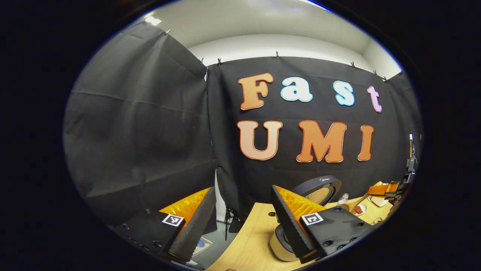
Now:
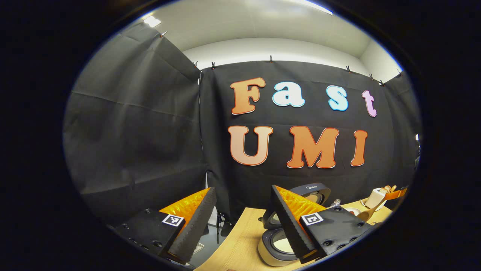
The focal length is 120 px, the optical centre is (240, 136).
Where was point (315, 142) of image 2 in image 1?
[323, 136]
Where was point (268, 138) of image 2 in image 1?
[278, 133]
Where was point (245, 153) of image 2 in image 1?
[254, 147]
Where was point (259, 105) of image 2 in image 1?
[268, 100]
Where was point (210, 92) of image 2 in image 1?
[217, 88]
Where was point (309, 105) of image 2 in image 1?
[317, 100]
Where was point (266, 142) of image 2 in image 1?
[276, 137]
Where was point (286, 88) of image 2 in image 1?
[294, 83]
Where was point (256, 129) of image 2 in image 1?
[265, 124]
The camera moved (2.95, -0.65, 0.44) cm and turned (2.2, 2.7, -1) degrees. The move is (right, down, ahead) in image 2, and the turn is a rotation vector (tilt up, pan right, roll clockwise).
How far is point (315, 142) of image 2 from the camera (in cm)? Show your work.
In image 1: (323, 136)
Lens distortion: too large to triangulate
Depth ≈ 68.9 cm
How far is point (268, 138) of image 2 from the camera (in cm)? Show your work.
In image 1: (278, 133)
Lens distortion: small
Corrected for the turn = (278, 133) rotated by (-2.2, -2.7, 1) degrees = (272, 138)
Shift in x = 272 − 268 = 4 px, too small to triangulate
Depth ≈ 79.5 cm
